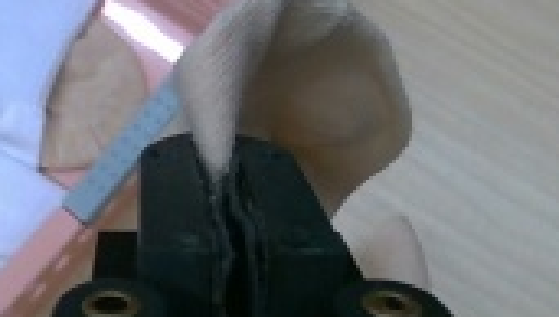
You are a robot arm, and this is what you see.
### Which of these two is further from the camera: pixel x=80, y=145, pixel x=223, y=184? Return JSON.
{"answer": "pixel x=80, y=145"}

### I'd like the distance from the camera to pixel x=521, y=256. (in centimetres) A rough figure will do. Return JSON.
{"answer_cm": 32}

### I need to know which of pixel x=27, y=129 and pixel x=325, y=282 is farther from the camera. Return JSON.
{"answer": "pixel x=27, y=129"}

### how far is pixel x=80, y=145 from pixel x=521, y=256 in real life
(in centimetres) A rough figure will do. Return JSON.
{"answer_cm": 19}

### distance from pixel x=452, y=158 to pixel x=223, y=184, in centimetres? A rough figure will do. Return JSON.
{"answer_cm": 24}

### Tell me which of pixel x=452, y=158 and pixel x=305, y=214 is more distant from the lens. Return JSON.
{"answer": "pixel x=452, y=158"}

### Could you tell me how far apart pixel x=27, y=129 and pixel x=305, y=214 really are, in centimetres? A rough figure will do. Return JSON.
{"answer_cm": 25}

